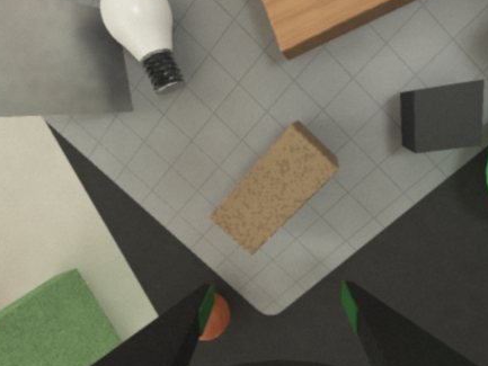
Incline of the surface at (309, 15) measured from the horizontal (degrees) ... 0°
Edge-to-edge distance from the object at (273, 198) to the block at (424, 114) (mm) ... 35 mm
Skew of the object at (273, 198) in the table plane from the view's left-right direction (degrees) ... 50°
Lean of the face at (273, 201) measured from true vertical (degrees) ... 90°
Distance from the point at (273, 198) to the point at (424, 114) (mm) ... 77 mm
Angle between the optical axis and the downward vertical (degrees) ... 20°
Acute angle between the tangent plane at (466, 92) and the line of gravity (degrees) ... 90°
